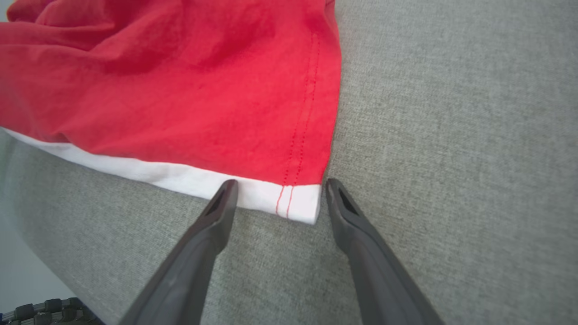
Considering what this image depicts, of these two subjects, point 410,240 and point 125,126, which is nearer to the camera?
point 410,240

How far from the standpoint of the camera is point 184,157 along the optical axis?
0.362 ft

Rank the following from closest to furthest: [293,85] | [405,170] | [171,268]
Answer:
1. [171,268]
2. [405,170]
3. [293,85]

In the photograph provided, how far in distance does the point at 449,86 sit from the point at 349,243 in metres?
0.087

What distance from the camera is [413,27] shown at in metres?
0.120

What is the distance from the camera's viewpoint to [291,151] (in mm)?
101

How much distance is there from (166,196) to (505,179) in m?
0.148

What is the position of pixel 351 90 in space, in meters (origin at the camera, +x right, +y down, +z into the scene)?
(0.031, -0.034, 0.109)

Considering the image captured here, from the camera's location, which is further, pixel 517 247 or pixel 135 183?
pixel 135 183

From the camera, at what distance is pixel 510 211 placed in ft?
0.244

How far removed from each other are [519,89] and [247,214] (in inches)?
5.31

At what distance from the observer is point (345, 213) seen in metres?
0.078

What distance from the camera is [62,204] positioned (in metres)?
0.125

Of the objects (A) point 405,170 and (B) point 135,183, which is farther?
(B) point 135,183

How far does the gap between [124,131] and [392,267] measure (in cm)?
13.9

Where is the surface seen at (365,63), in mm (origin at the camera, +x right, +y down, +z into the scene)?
(40, -50, 114)

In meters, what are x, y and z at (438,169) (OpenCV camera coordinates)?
(0.059, 0.003, 0.086)

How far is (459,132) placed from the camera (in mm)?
91

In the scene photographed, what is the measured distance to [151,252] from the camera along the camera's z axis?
0.335ft

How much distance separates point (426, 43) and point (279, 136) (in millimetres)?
92

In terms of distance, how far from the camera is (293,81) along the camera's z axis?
0.113m

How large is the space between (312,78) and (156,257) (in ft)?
0.372

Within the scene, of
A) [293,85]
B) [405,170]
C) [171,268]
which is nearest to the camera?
[171,268]
